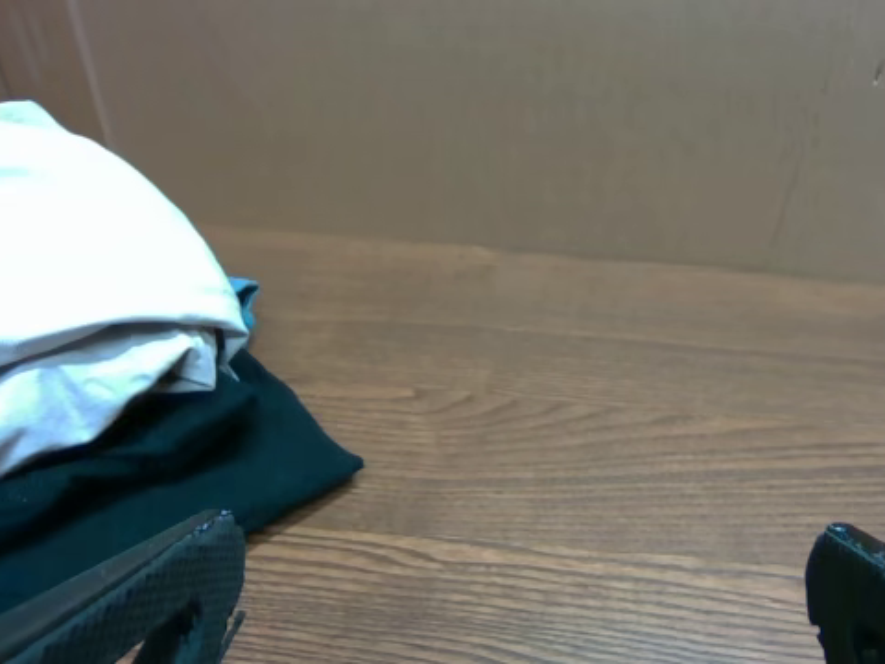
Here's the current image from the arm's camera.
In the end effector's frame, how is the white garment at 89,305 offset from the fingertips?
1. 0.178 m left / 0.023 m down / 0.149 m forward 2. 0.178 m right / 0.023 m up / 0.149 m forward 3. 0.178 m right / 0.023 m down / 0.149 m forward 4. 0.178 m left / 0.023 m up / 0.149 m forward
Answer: 1. 0.178 m left / 0.023 m down / 0.149 m forward
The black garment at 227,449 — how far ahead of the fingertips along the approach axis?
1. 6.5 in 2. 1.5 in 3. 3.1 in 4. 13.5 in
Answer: 1. 6.5 in
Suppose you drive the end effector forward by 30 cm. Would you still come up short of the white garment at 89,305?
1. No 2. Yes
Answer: 1. No
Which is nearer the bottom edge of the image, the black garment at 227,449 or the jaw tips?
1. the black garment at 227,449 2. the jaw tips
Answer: 2. the jaw tips
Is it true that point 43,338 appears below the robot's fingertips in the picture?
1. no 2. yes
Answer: 1. no
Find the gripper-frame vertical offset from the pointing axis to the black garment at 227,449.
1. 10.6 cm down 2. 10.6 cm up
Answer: 1. 10.6 cm down
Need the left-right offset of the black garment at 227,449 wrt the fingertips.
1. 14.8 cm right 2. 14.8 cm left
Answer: 2. 14.8 cm left
